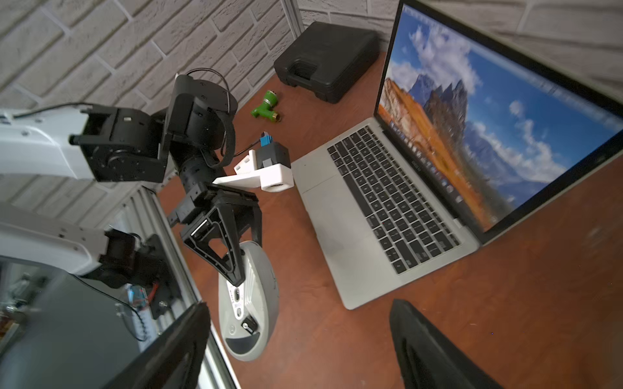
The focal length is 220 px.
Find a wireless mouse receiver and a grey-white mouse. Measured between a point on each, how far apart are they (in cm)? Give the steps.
Wireless mouse receiver: pixel (249, 326), depth ≈ 20.7 cm
Grey-white mouse: pixel (261, 286), depth ≈ 21.6 cm
Difference across the image ≈ 3.3 cm
Depth difference = 21.6 - 20.7 = 0.9 cm
Distance = √(difference across the image² + depth difference²) = √(3.3² + 0.9²) = 3.4 cm
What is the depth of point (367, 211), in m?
0.39
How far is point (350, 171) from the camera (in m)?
0.43
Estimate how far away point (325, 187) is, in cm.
44.3
